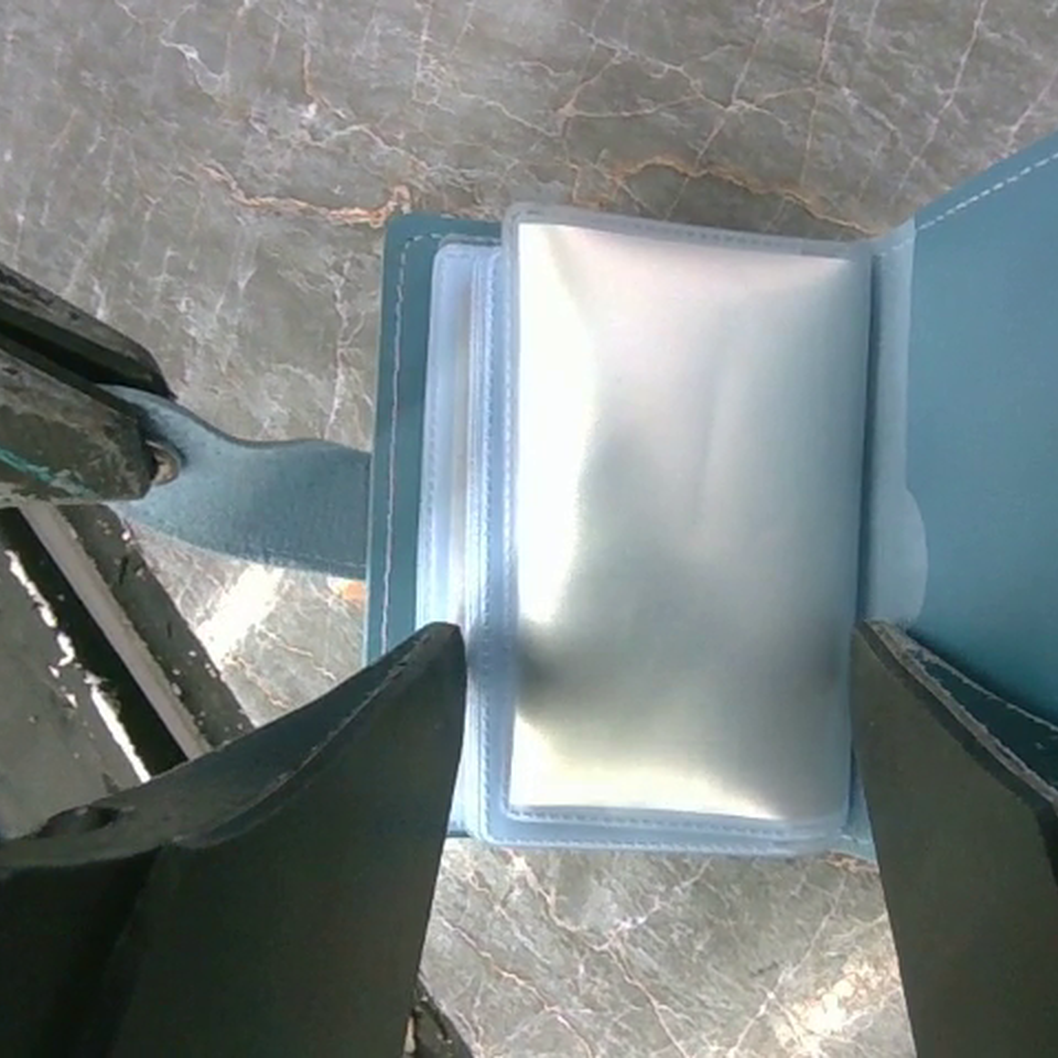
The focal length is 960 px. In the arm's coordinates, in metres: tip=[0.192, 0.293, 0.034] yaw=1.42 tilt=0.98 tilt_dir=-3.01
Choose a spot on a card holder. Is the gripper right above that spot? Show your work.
Card holder: at (743, 439)
Spot straight below the gripper: (657, 642)
Offset right in the image ≈ 0.016 m
Offset up in the image ≈ 0.030 m
Image right, in the arm's axes = (cos(yaw), sin(yaw)) = (cos(1.42), sin(1.42)) = (0.150, 0.989)
Image up, in the arm's axes = (-sin(yaw), cos(yaw)) = (-0.989, 0.150)
Move = offset right × image right + offset up × image up = 0.016 × (0.150, 0.989) + 0.030 × (-0.989, 0.150) = (-0.027, 0.020) m
Target = tip + move = (0.192, 0.293) + (-0.027, 0.020) = (0.165, 0.313) m
Distance to move = √((-0.027)² + 0.020²) = 0.034 m
Lined up (within 0.02 m)? 0.034 ≥ 0.02, so no
